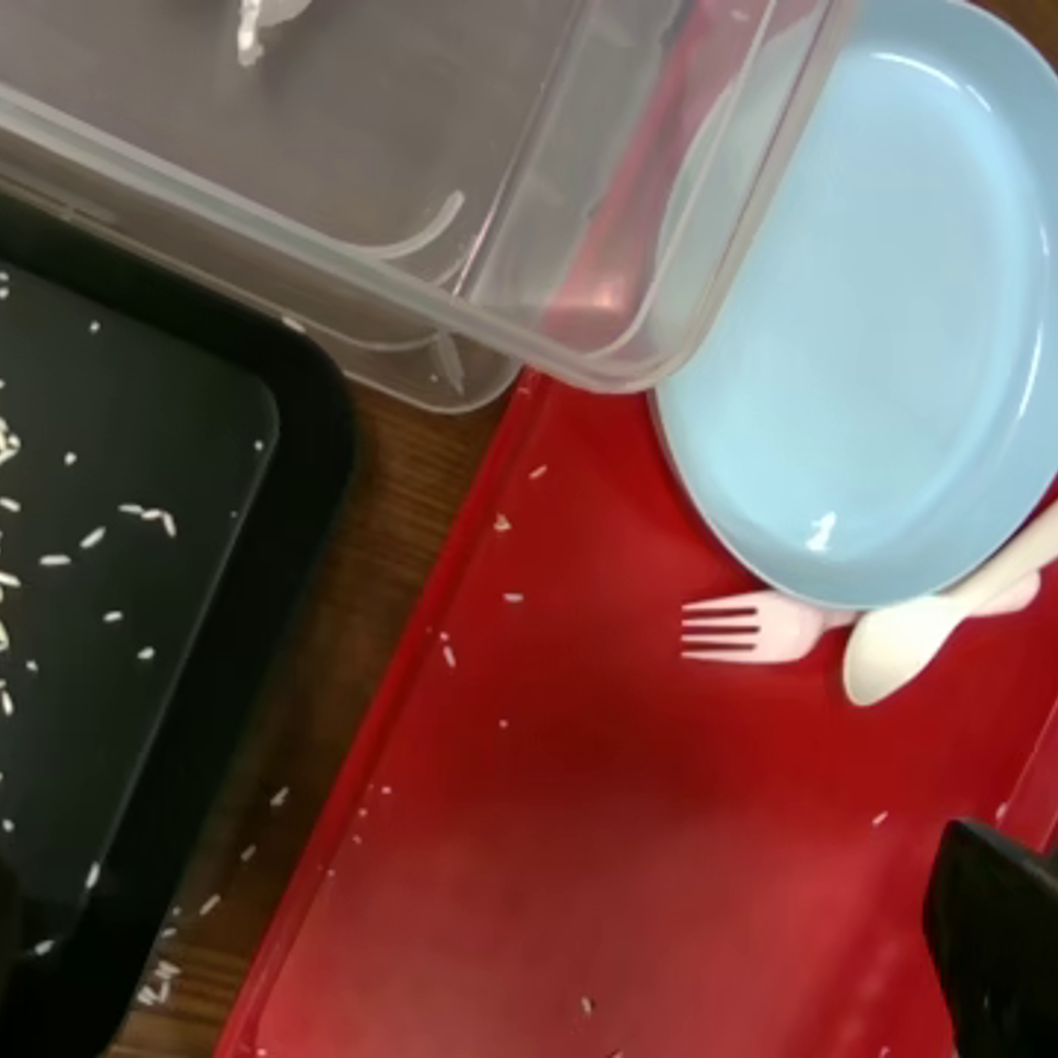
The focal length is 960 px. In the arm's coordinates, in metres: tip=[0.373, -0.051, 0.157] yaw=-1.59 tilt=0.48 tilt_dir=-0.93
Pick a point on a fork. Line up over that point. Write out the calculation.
Fork: at (742, 624)
Spot straight below the gripper: (221, 557)
Gap right in the picture ~ 0.164 m
Gap up in the picture ~ -0.032 m
Picture right, in the arm's axes = (cos(yaw), sin(yaw)) = (cos(-1.59), sin(-1.59)) = (-0.019, -1.000)
Picture up, in the arm's axes = (-sin(yaw), cos(yaw)) = (1.000, -0.019)
Move = gap right * picture right + gap up * picture up = 0.164 * (-0.019, -1.000) + (-0.032) * (1.000, -0.019) = (-0.035, -0.163) m
New position = tip + move = (0.373, -0.051) + (-0.035, -0.163) = (0.338, -0.214) m
Distance to move = sqrt((-0.035)**2 + (-0.163)**2) = 0.167 m
Lined up to begin with (within 0.02 m)? 0.167 >= 0.02, so no
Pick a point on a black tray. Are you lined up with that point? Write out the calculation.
Black tray: at (180, 504)
Spot straight below the gripper: (221, 557)
Gap right in the picture ~ -0.009 m
Gap up in the picture ~ 0.015 m
Picture right, in the arm's axes = (cos(yaw), sin(yaw)) = (cos(-1.59), sin(-1.59)) = (-0.019, -1.000)
Picture up, in the arm's axes = (-sin(yaw), cos(yaw)) = (1.000, -0.019)
Move = gap right * picture right + gap up * picture up = -0.009 * (-0.019, -1.000) + 0.015 * (1.000, -0.019) = (0.015, 0.009) m
New position = tip + move = (0.373, -0.051) + (0.015, 0.009) = (0.388, -0.042) m
Distance to move = sqrt(0.015**2 + 0.009**2) = 0.017 m
Lined up (within 0.02 m)? 0.017 < 0.02, so yes
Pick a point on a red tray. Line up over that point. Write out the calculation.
Red tray: at (709, 853)
Spot straight below the gripper: (221, 557)
Gap right in the picture ~ 0.162 m
Gap up in the picture ~ -0.116 m
Picture right, in the arm's axes = (cos(yaw), sin(yaw)) = (cos(-1.59), sin(-1.59)) = (-0.019, -1.000)
Picture up, in the arm's axes = (-sin(yaw), cos(yaw)) = (1.000, -0.019)
Move = gap right * picture right + gap up * picture up = 0.162 * (-0.019, -1.000) + (-0.116) * (1.000, -0.019) = (-0.119, -0.160) m
New position = tip + move = (0.373, -0.051) + (-0.119, -0.160) = (0.254, -0.211) m
Distance to move = sqrt((-0.119)**2 + (-0.160)**2) = 0.199 m
Lined up to begin with (within 0.02 m)? 0.199 >= 0.02, so no
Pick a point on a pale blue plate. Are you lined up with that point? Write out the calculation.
Pale blue plate: at (912, 324)
Spot straight below the gripper: (221, 557)
Gap right in the picture ~ 0.228 m
Gap up in the picture ~ 0.066 m
Picture right, in the arm's axes = (cos(yaw), sin(yaw)) = (cos(-1.59), sin(-1.59)) = (-0.019, -1.000)
Picture up, in the arm's axes = (-sin(yaw), cos(yaw)) = (1.000, -0.019)
Move = gap right * picture right + gap up * picture up = 0.228 * (-0.019, -1.000) + 0.066 * (1.000, -0.019) = (0.062, -0.229) m
New position = tip + move = (0.373, -0.051) + (0.062, -0.229) = (0.435, -0.280) m
Distance to move = sqrt(0.062**2 + (-0.229)**2) = 0.237 m
Lined up (within 0.02 m)? 0.237 >= 0.02, so no
